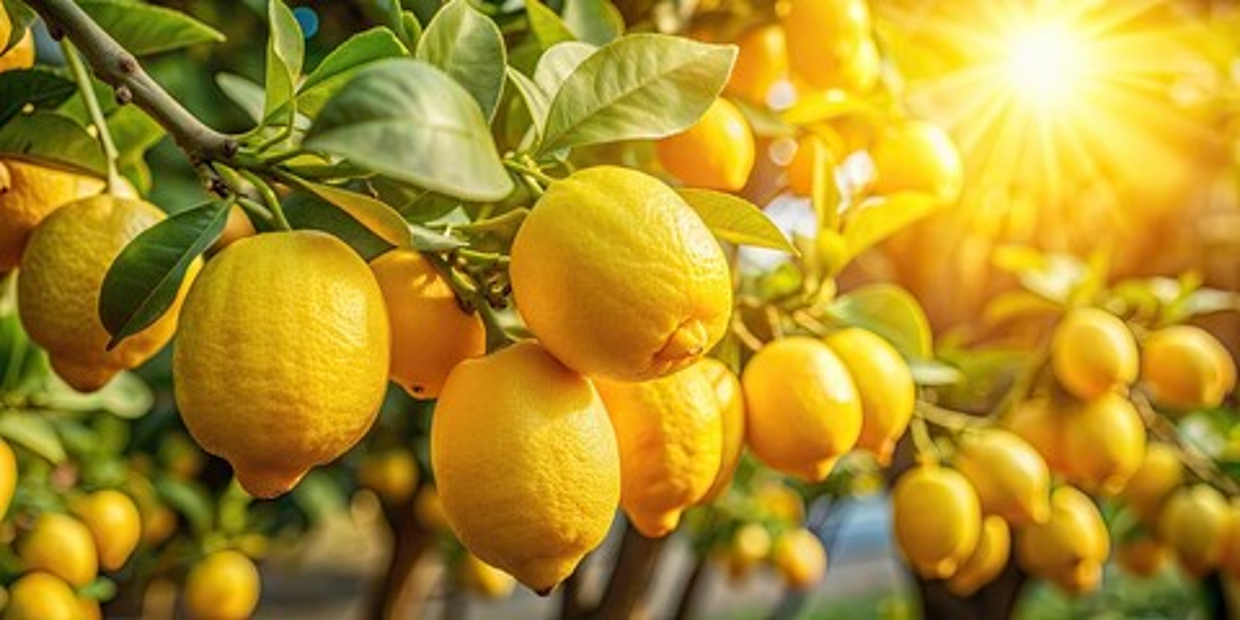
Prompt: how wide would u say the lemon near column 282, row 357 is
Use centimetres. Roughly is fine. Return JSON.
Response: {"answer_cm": 6}

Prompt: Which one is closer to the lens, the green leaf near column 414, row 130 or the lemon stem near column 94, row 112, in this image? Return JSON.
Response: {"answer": "green leaf"}

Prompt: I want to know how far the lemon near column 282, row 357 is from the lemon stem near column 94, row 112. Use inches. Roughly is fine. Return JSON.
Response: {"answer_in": 7}

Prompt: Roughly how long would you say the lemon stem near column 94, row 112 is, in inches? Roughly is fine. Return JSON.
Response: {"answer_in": 2}

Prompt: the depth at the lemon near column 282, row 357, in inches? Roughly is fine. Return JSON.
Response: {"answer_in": 21}

